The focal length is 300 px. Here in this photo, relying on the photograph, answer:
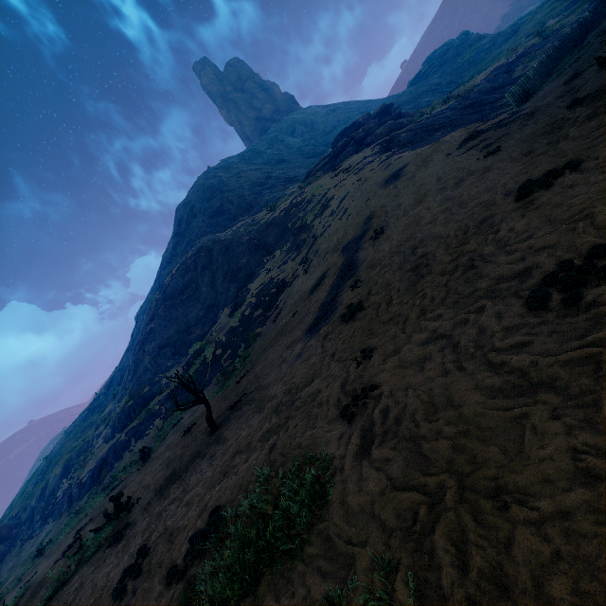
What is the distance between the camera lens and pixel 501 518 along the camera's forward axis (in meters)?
1.51

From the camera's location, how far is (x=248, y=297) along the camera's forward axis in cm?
1936

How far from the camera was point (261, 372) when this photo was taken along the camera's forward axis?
966 cm

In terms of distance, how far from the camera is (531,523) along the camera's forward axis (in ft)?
4.58

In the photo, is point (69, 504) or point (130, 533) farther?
point (69, 504)

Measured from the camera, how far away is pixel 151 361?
86.7 ft

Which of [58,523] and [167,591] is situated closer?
[167,591]

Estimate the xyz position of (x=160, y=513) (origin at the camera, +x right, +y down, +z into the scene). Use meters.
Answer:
(-2.77, 4.10, 5.89)

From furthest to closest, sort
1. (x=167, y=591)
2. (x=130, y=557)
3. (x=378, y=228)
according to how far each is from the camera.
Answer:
(x=378, y=228)
(x=130, y=557)
(x=167, y=591)

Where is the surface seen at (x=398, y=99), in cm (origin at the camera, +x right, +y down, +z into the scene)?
(1546, -3299, 4922)

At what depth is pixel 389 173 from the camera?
13.7m

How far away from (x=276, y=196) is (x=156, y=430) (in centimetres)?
2569

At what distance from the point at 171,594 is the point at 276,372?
4.96 meters

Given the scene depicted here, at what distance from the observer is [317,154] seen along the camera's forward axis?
51.8m

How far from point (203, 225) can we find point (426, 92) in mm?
39074

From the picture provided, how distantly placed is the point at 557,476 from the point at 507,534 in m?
0.37

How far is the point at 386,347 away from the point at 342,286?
5.18 metres

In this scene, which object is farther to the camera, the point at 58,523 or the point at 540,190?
the point at 58,523

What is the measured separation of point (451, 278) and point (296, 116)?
257 ft

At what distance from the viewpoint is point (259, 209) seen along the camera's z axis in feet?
111

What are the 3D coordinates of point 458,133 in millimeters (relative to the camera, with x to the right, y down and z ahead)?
(5980, -6525, 11633)

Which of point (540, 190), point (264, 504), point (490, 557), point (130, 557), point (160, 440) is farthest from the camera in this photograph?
point (160, 440)

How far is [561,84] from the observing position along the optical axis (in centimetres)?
1113
